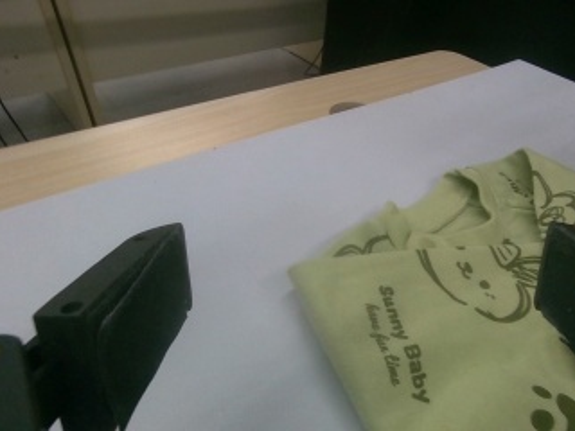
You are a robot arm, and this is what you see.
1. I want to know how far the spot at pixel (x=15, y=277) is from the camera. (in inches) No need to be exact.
About 7 in
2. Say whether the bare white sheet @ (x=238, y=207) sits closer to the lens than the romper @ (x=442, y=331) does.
No
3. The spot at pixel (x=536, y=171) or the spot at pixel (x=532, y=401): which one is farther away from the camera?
The spot at pixel (x=536, y=171)
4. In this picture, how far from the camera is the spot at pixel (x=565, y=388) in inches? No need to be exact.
About 6 in
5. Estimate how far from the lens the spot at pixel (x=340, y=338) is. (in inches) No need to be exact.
About 6 in
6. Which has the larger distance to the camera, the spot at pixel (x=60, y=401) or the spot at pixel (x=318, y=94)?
The spot at pixel (x=318, y=94)
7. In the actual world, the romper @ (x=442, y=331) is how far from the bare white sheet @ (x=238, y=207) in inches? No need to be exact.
About 5 in
